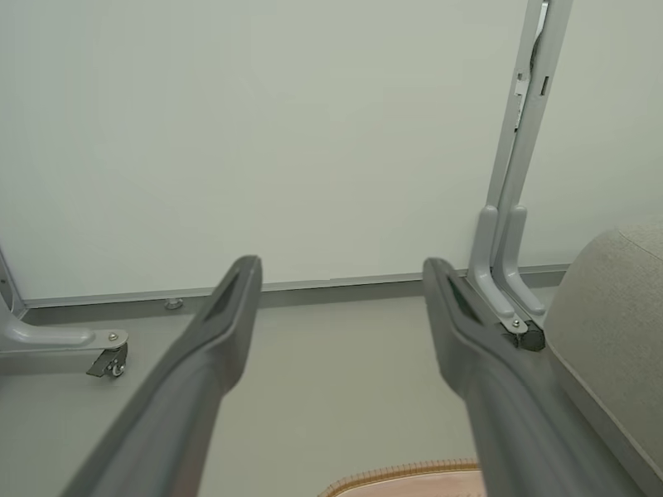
Depth difference? the spot at pixel (595, 198) vs. the spot at pixel (205, 52).

About 10.4 in.

Distance, the spot at pixel (595, 198) to the spot at pixel (220, 462)?

About 35.9 in.

Estimate the real-world distance between the spot at pixel (526, 257) and the spot at pixel (433, 463).

About 25.2 in.

Which has more distance from the camera: the spot at pixel (433, 463) or the spot at pixel (74, 449)?

The spot at pixel (74, 449).

is the spot at pixel (526, 257) more distant from the lens than the spot at pixel (234, 120)
Answer yes or no.

Yes.

How distant is the spot at pixel (74, 449) from the spot at pixel (234, 120)?

About 22.7 in.

